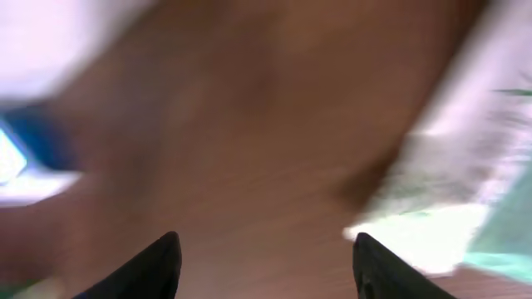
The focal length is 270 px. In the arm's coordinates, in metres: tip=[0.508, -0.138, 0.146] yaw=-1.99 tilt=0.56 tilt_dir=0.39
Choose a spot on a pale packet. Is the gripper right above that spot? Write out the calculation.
Pale packet: pixel (424, 199)
Going straight down, the gripper lands at: (337, 182)
Error right in the picture: about 0.066 m
Error up in the picture: about -0.008 m
Picture right, in the arm's axes = (cos(yaw), sin(yaw)) = (cos(-1.99), sin(-1.99)) = (-0.407, -0.913)
Picture up, in the arm's axes = (-sin(yaw), cos(yaw)) = (0.913, -0.407)
Move = error right * picture right + error up * picture up = 0.066 * (-0.407, -0.913) + (-0.008) * (0.913, -0.407) = (-0.034, -0.057) m
Target = tip + move = (0.508, -0.138) + (-0.034, -0.057) = (0.474, -0.195) m
Length of the move = sqrt((-0.034)^2 + (-0.057)^2) = 0.066 m
Lined up (within 0.02 m)? 0.066 >= 0.02, so no
